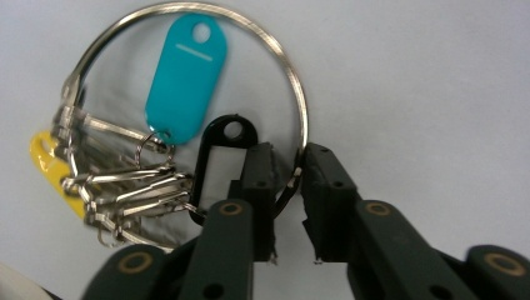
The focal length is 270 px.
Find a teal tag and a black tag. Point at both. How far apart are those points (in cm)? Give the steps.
Teal tag: at (184, 78), depth ≈ 9.5 cm
Black tag: at (215, 163), depth ≈ 10.7 cm
Offset across the image ≈ 3.2 cm
Depth offset = 10.7 - 9.5 = 1.2 cm
Distance = √(offset across the image² + depth offset²) = √(3.2² + 1.2²) = 3.4 cm
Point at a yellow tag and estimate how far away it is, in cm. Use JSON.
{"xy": [53, 171], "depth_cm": 10.9}
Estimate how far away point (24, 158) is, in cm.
11.8
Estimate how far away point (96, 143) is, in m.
0.107
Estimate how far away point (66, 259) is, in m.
0.134
